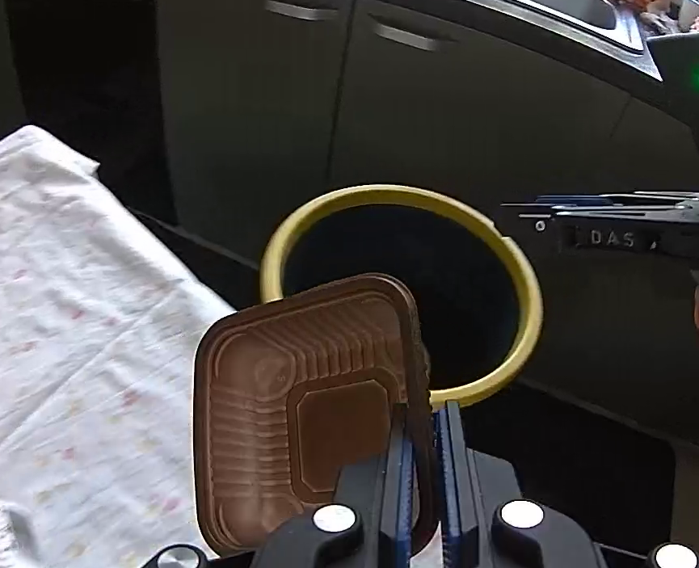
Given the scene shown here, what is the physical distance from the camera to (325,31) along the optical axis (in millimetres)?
676

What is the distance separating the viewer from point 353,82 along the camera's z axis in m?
0.720

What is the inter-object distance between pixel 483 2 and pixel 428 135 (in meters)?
0.228

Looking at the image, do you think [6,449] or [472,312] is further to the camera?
[472,312]

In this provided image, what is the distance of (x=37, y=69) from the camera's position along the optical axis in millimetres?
1018

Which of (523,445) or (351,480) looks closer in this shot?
(351,480)

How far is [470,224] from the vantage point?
18.21 inches

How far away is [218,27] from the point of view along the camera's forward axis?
2.449 feet

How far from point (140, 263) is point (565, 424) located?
1.005m

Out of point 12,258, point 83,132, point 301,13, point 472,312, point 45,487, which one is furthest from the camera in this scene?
point 83,132

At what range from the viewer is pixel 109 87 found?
0.957 m

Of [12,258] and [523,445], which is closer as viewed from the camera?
[12,258]

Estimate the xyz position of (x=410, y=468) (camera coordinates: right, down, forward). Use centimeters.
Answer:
(1.1, 3.6, 9.2)

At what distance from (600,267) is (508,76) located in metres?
0.361

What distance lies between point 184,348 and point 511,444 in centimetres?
88.5

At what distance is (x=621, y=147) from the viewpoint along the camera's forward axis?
0.594 m

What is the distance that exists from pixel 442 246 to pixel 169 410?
0.315m

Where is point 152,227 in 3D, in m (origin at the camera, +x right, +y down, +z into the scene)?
(-0.520, -0.149, 1.230)

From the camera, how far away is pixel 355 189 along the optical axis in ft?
1.518

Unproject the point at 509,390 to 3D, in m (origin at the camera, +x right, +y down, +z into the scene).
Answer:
(0.360, 0.243, 1.070)

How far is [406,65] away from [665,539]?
3.620 feet

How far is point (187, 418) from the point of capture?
25.8 centimetres

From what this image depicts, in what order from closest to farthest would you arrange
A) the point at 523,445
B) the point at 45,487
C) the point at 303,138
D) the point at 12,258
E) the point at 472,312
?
the point at 45,487 < the point at 12,258 < the point at 472,312 < the point at 303,138 < the point at 523,445
